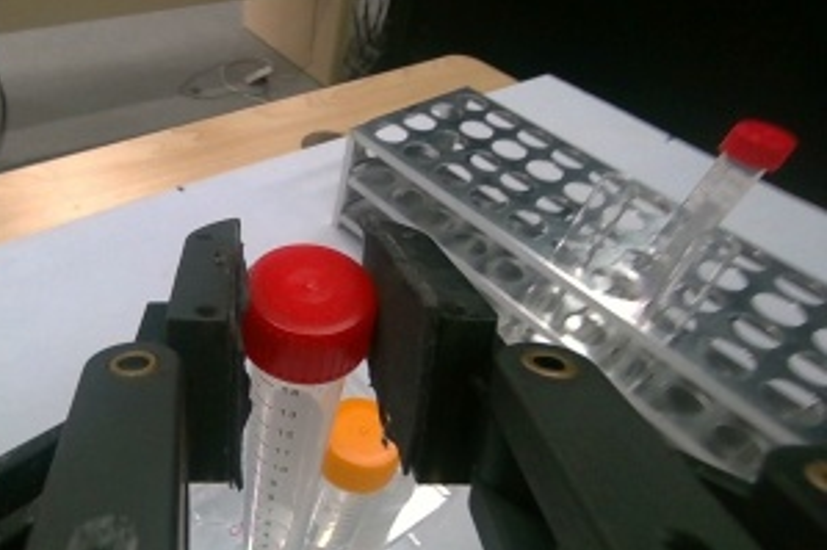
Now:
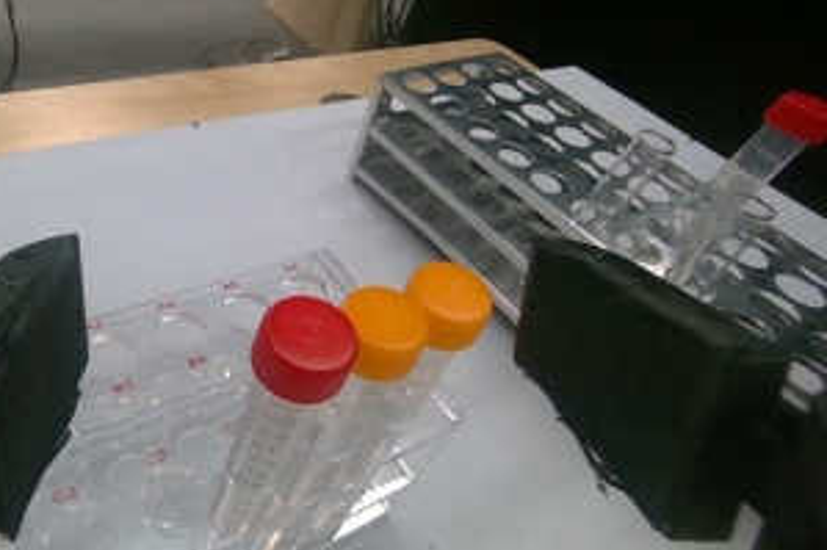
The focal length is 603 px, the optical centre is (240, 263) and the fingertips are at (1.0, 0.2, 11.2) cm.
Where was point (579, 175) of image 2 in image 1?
[553, 212]
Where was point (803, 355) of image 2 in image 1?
[786, 380]
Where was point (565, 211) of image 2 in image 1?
[541, 252]
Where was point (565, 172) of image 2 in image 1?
[539, 211]
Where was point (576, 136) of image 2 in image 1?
[548, 170]
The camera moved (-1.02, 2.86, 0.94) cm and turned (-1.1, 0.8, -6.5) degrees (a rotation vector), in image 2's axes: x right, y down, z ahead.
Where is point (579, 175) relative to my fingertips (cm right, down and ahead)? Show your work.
Match in image 1: (553, 212)
Lens distortion: small
Corrected for the turn = (553, 212) rotated by (1.1, -0.8, 6.5) degrees = (547, 236)
Parallax in y = 236 - 175 = 61 px
Pixels from centre = 236 - 263 = -27 px
Depth = (focal length * move down - pixels from centre * move ahead) / parallax = (603 * 2.86 - (-27) * 0.94) / 61 = (1724.58 - (-25.38)) / 61 = 1749.96 / 61 = 28.7 cm
Right of the camera: about 16.3 cm
Down from the camera: about -4.2 cm
From the fingertips = (right, down, depth) - fingertips = (16.3, -4.2, 28.7) - (1.0, 0.2, 11.2) = (15.3, -4.4, 17.5) cm
Would closing now pinch that exact spot? no
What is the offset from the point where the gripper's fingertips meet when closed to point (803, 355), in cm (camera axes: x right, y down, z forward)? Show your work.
Match in image 1: (786, 380)
Lens distortion: small
Corrected for the turn = (786, 380) rotated by (1.1, -0.8, 6.5) degrees = (753, 426)
Parallax in y = 426 - 355 = 71 px
Pixels from centre = 426 - 263 = 163 px
Depth = (focal length * move down - pixels from centre * move ahead) / parallax = (603 * 2.86 - 163 * 0.94) / 71 = (1724.58 - 153.22) / 71 = 1571.36 / 71 = 22.1 cm
Right of the camera: about 20.9 cm
Down from the camera: about 3.4 cm
From the fingertips = (right, down, depth) - fingertips = (20.9, 3.4, 22.1) - (1.0, 0.2, 11.2) = (19.9, 3.2, 10.9) cm
Would closing now pinch that exact spot? no
